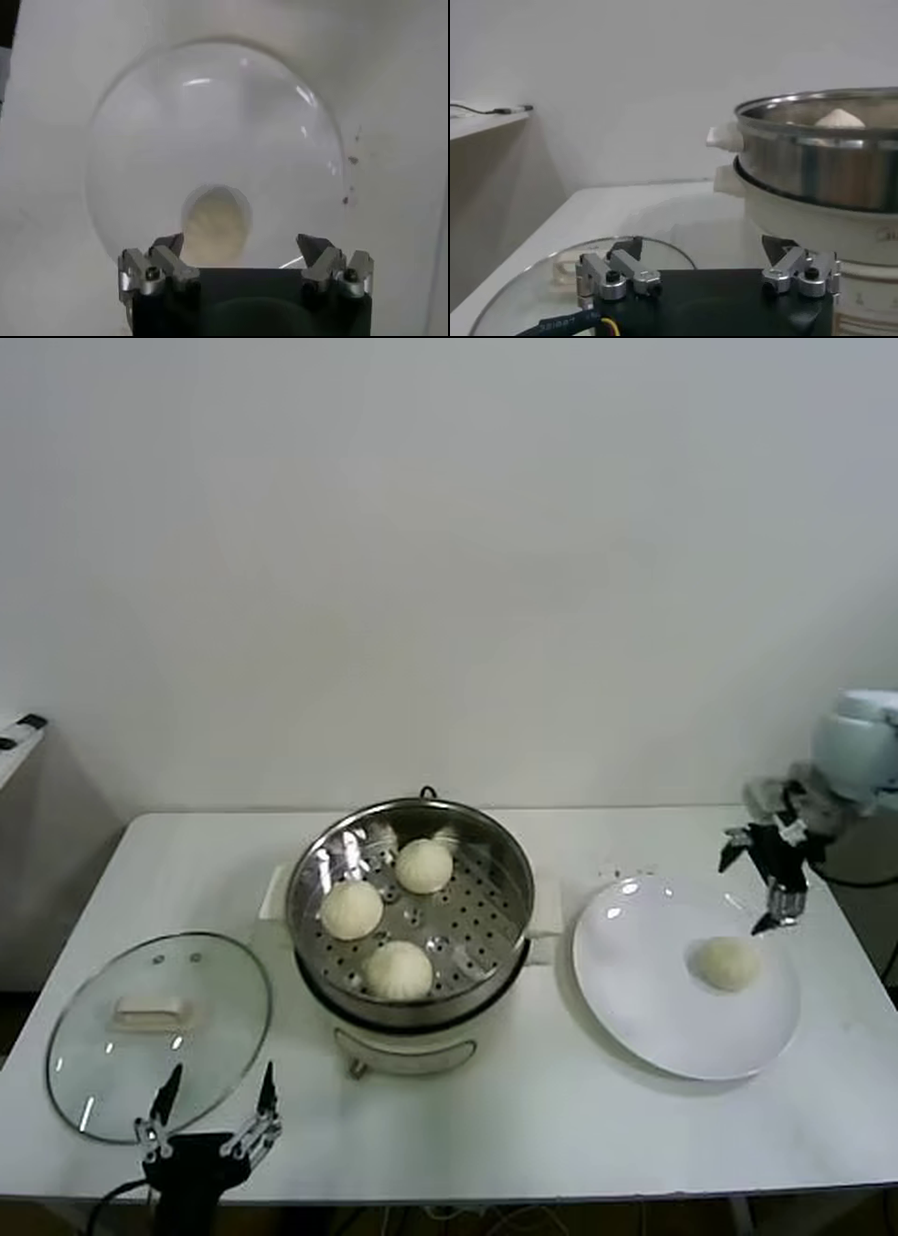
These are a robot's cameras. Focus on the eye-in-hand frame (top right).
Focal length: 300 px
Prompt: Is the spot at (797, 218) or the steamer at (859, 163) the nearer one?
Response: Looks like the steamer at (859, 163).

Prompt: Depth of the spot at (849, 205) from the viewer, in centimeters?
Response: It's roughly 26.1 centimeters from the lens.

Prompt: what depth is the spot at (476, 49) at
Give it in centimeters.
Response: Looks like 74.2 centimeters.

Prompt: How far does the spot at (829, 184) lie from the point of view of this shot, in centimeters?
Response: Close to 26.7 centimeters.

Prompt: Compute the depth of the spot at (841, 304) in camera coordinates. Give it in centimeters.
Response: Close to 29.2 centimeters.

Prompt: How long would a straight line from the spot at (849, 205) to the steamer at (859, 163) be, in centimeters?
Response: My estimate is 3.9 centimeters.

